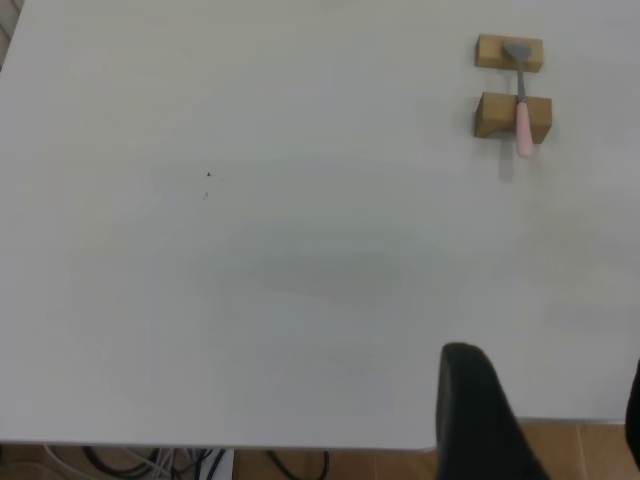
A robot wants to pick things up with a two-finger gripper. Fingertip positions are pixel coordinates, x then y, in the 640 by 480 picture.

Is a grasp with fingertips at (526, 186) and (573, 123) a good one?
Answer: No

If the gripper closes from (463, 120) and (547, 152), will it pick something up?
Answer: Yes

